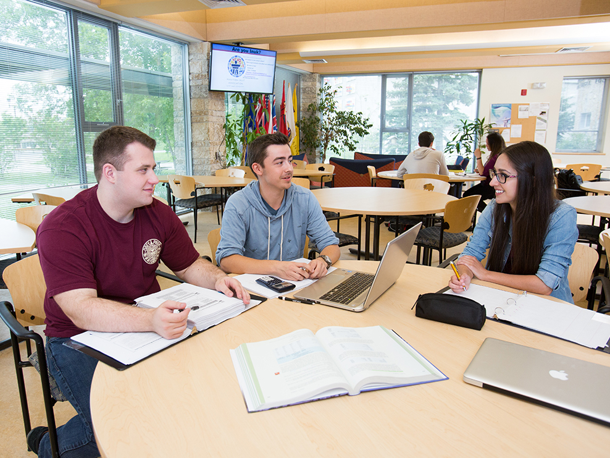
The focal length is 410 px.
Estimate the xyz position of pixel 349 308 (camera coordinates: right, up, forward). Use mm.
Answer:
(138, -243, 1278)

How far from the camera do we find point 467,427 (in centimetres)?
77

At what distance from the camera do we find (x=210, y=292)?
4.55ft

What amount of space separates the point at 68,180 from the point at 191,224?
1801mm

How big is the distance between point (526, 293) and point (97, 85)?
5330 millimetres

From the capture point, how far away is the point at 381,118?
34.4 ft

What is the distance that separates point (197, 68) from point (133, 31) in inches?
47.2

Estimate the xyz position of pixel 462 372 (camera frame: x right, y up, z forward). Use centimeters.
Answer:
(36, -33, 95)

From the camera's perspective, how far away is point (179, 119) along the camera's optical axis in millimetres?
6771

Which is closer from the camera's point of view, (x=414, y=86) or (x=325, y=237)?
(x=325, y=237)

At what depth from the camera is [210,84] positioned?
662cm

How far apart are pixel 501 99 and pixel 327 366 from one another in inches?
410

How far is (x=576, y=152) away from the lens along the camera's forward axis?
9.75 meters

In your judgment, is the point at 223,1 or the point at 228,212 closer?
the point at 228,212

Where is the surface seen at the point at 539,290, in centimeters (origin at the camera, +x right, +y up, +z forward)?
(87, -23, 153)

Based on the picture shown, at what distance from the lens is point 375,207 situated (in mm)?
2914

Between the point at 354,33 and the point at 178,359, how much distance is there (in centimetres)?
652

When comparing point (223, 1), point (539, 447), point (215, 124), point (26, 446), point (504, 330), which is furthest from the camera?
point (215, 124)

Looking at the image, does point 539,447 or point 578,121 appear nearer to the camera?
point 539,447

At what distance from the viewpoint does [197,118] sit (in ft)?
22.3

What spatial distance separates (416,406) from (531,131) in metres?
10.5

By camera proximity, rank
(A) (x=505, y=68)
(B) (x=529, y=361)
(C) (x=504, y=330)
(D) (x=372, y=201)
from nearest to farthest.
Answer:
(B) (x=529, y=361) < (C) (x=504, y=330) < (D) (x=372, y=201) < (A) (x=505, y=68)

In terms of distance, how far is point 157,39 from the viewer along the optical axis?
20.2 ft
